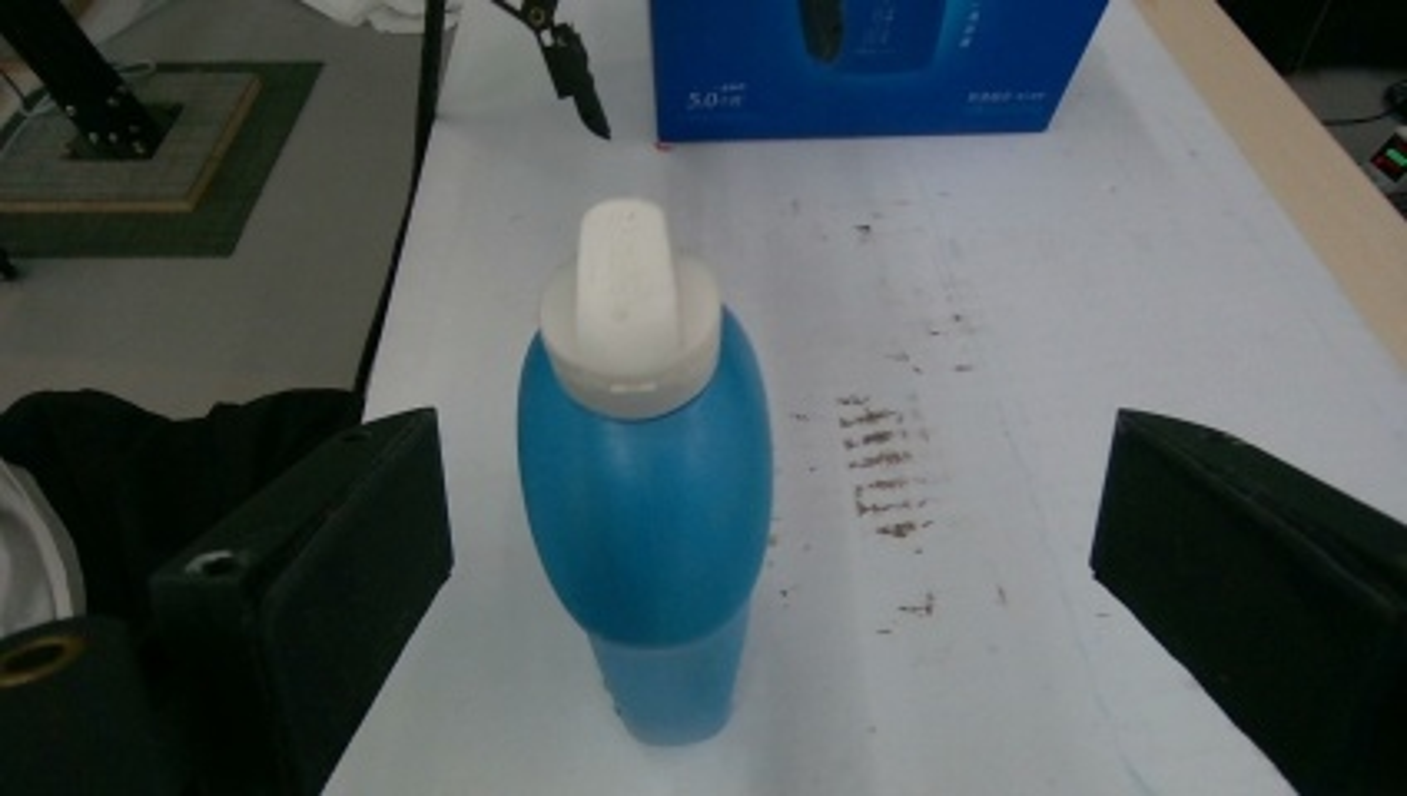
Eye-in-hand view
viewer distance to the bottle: 0.126 metres
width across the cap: 0.032 metres
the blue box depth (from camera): 0.405 metres
